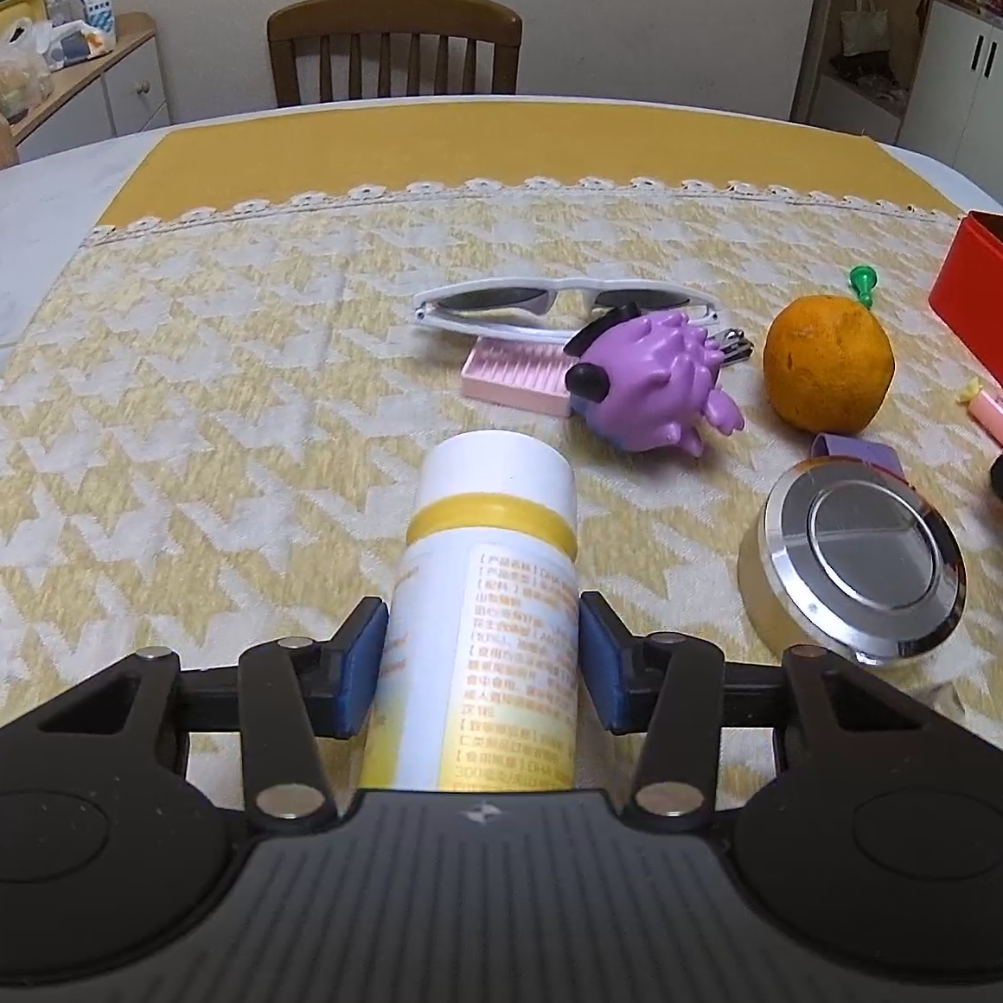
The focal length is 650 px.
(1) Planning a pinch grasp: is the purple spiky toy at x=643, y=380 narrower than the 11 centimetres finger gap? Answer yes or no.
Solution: Yes
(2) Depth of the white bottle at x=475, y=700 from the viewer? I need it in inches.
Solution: 4.4 inches
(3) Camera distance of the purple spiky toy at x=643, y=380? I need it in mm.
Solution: 194 millimetres
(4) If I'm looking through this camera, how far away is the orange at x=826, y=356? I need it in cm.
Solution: 20.3 centimetres
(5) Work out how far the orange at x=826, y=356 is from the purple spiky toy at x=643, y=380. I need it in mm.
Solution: 73 millimetres
